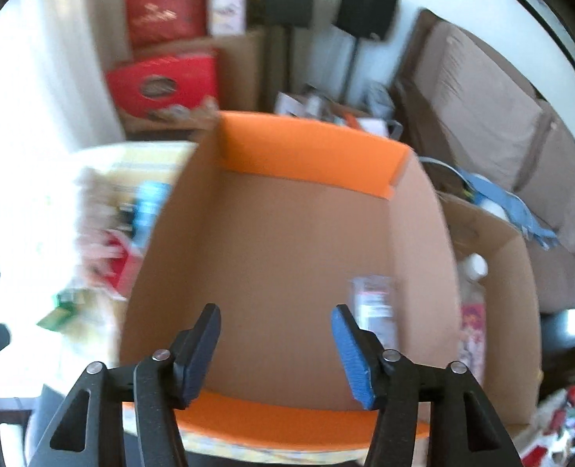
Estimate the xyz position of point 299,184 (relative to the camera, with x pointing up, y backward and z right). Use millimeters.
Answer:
(71, -341, 17)

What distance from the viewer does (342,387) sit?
21.1cm

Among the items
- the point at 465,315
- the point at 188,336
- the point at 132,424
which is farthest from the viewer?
the point at 465,315

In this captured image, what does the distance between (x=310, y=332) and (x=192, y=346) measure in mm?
187

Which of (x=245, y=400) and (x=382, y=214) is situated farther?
(x=382, y=214)

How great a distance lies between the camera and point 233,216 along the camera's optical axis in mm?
309

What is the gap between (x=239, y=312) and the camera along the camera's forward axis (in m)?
0.249

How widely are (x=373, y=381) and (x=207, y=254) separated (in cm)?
25.2

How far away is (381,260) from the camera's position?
0.287 m

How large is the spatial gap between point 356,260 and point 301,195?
0.116 meters

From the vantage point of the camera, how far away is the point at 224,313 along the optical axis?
0.248m

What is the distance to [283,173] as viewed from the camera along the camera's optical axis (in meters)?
0.339

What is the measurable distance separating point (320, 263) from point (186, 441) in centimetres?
27.4

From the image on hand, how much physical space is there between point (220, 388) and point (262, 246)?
0.563 ft

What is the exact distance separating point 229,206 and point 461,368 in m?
0.304

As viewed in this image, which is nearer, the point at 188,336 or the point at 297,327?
the point at 188,336

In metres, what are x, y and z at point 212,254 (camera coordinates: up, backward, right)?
(-0.025, -0.281, -0.091)

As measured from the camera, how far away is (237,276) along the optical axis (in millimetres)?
270

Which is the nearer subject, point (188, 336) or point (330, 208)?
point (188, 336)

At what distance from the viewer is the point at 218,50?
500 mm

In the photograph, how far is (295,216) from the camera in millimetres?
313

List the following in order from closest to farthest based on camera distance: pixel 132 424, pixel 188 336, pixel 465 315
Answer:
pixel 188 336, pixel 132 424, pixel 465 315

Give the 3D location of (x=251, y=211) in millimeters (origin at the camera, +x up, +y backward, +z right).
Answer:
(29, -314, -48)
